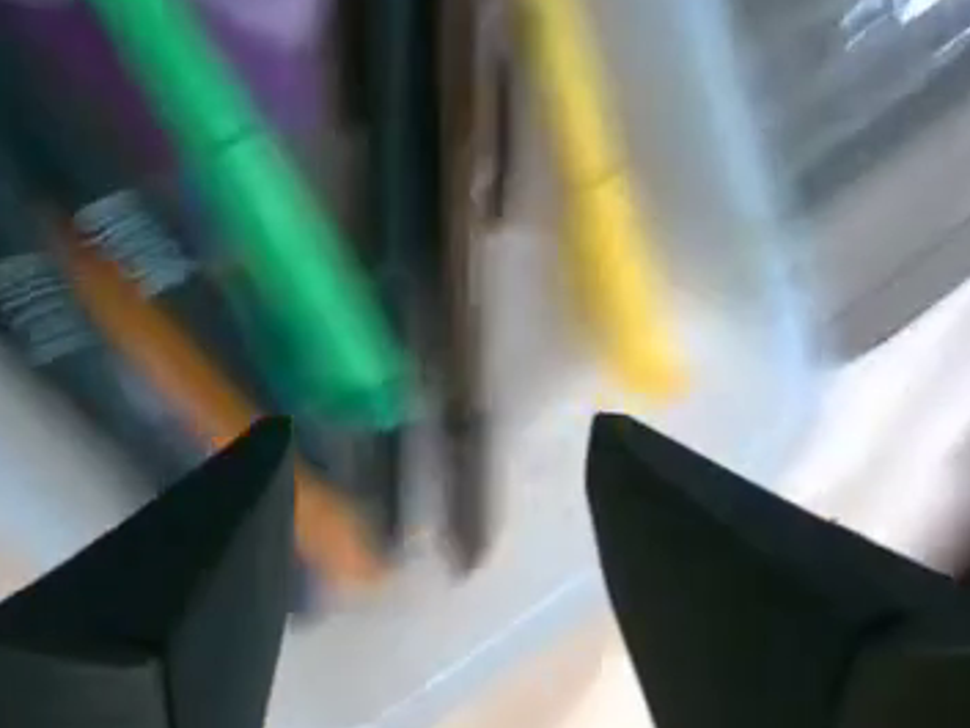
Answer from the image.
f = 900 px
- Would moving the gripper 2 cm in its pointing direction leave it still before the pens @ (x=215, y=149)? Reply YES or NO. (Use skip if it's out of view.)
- YES
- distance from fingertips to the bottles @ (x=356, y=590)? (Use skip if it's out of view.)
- skip
